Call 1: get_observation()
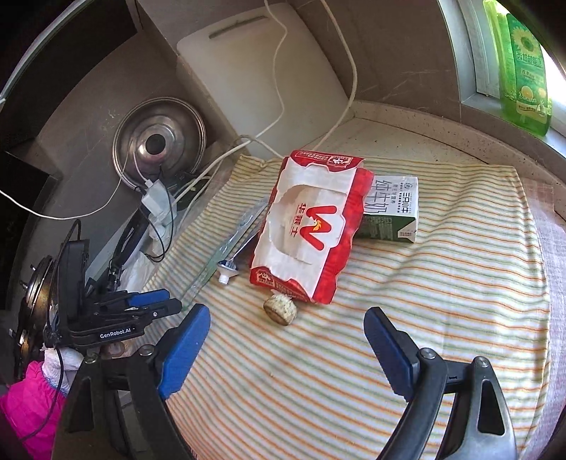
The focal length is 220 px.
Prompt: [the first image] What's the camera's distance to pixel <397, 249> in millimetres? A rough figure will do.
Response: 216

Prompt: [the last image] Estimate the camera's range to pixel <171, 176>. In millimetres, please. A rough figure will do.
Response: 591

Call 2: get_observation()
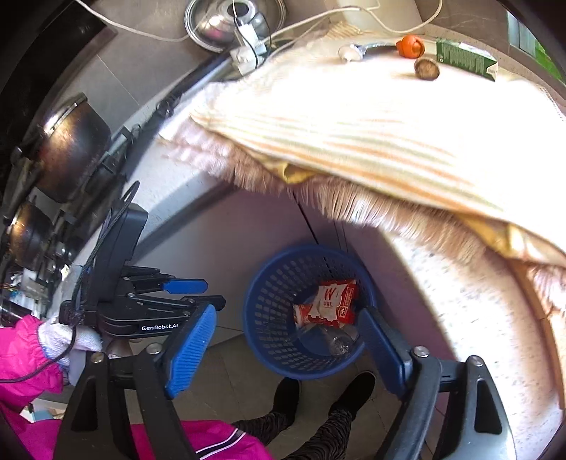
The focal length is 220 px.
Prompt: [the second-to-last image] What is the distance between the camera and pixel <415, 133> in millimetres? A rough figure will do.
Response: 342

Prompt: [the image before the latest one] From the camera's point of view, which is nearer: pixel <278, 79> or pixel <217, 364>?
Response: pixel <217, 364>

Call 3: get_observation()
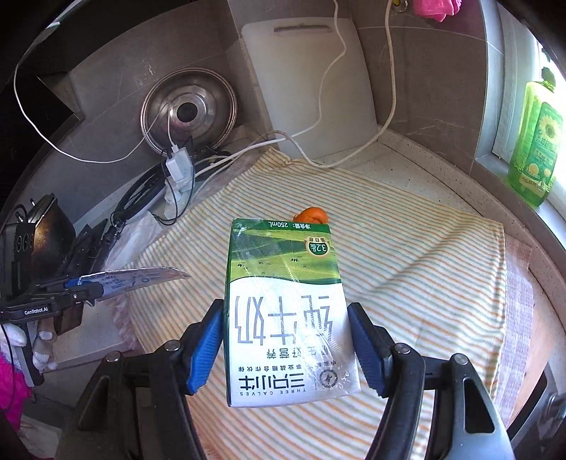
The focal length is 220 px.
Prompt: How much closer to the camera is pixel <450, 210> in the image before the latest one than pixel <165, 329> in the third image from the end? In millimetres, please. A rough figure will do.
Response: 177

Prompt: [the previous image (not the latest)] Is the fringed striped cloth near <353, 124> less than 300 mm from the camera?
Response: yep

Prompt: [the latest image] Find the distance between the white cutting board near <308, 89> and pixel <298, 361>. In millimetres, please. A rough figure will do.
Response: 523

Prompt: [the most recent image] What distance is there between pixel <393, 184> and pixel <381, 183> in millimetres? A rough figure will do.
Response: 48

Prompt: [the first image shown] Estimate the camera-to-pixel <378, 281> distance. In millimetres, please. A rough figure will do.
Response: 205

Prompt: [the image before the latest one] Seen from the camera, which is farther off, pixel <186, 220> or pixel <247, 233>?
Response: pixel <247, 233>

